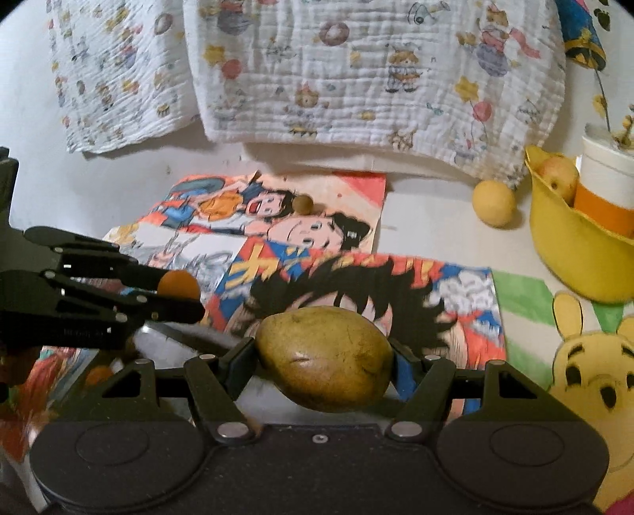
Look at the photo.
Prompt: Is the point at (273,407) farther from the camera than the point at (283,286), or is it the other way around?
(A) the point at (273,407)
(B) the point at (283,286)
Response: B

Prompt: How far into the scene is the point at (219,42), counting from the camera?
(A) 26.2 cm
(B) 50.2 cm
Response: A

Prompt: Please tell me the depth of the point at (273,251) as seen from the camera.
(A) 21.6 cm
(B) 31.5 cm
Response: B

